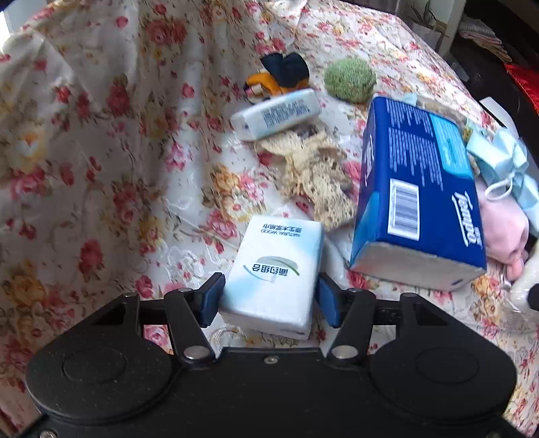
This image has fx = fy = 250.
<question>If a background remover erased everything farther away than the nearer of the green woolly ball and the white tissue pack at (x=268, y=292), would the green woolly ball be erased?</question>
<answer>yes</answer>
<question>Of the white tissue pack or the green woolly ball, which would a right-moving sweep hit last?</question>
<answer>the green woolly ball</answer>
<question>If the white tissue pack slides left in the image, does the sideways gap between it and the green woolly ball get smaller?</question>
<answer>no</answer>
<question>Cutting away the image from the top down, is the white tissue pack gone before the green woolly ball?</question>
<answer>no</answer>
